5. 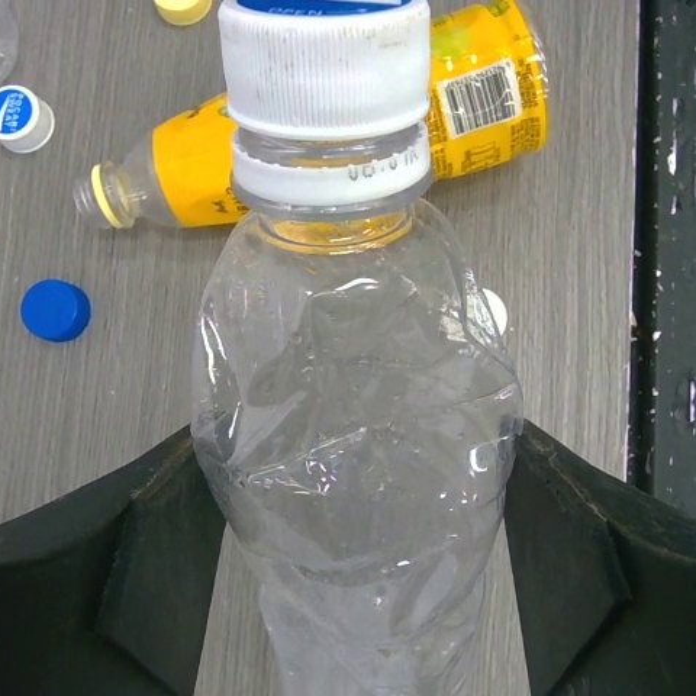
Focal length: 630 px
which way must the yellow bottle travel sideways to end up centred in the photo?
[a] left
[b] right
[b]
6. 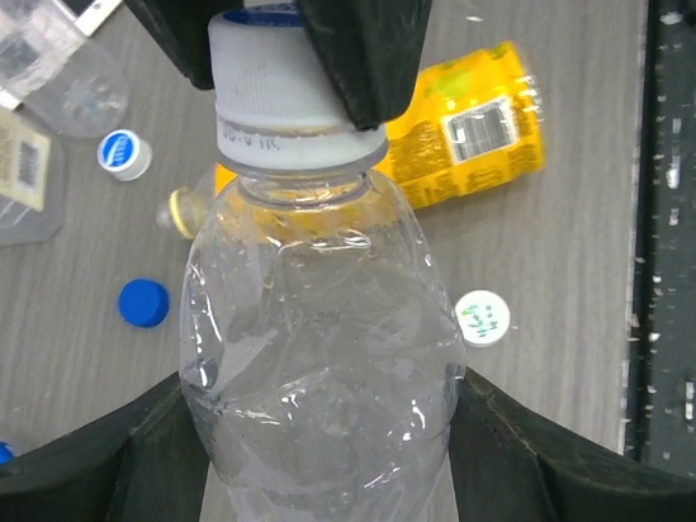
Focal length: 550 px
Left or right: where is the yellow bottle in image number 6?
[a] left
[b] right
[b]
